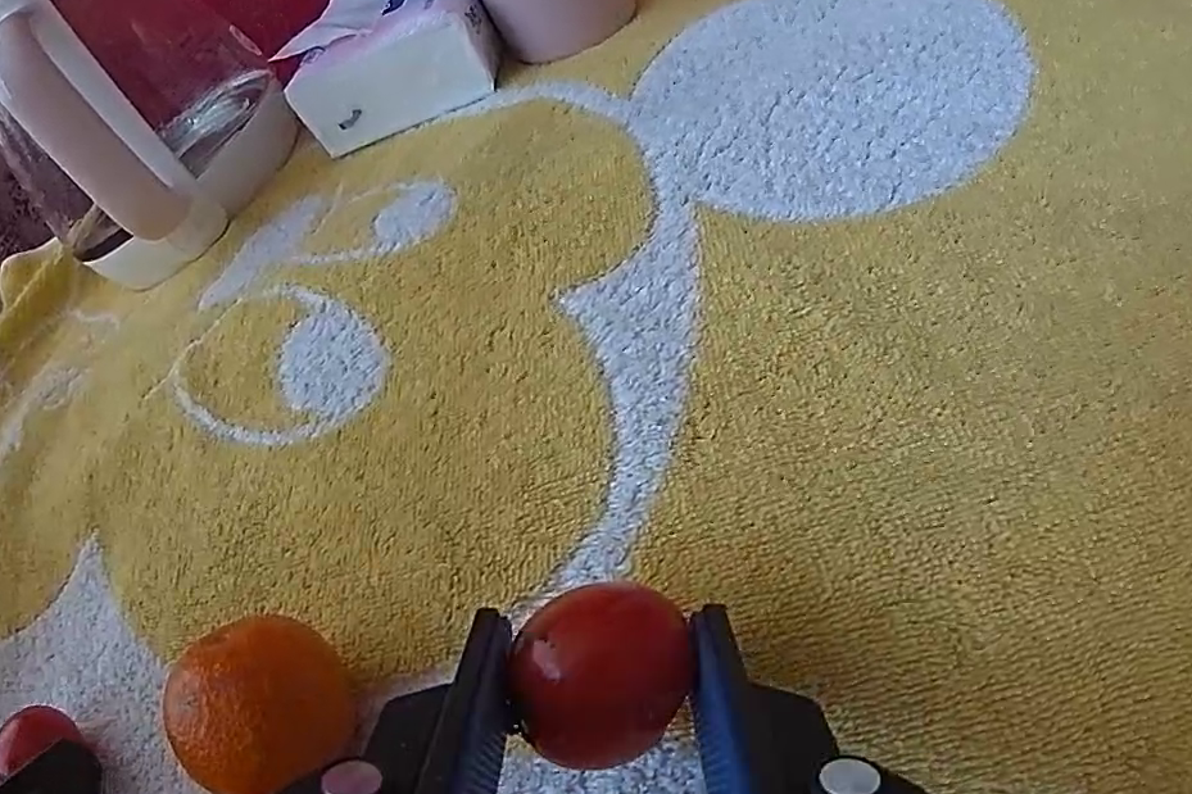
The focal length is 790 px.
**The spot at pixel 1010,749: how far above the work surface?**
0.0 cm

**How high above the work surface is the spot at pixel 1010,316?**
0.0 cm

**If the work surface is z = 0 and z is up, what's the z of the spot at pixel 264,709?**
2.7 cm

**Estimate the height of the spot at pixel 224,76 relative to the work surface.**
5.4 cm

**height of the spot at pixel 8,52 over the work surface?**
14.3 cm

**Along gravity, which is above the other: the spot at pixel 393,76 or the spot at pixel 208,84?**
the spot at pixel 208,84

